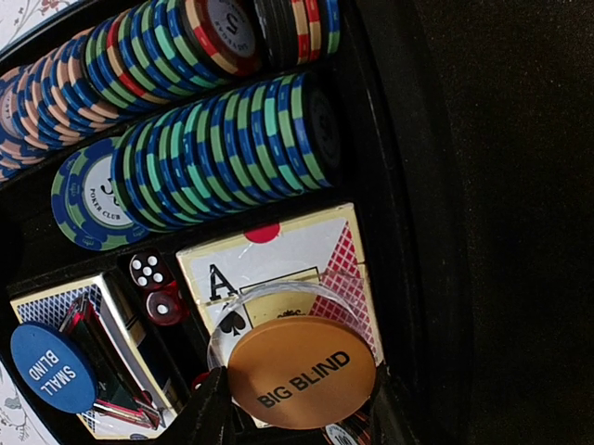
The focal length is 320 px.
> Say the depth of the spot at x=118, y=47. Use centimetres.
7.7 cm
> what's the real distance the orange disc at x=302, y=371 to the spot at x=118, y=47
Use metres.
0.116 m
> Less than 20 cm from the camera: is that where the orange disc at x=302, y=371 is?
yep
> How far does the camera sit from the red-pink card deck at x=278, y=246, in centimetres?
10.8 cm
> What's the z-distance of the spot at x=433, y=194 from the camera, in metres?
0.094 m
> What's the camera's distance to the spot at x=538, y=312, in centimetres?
7.9 cm
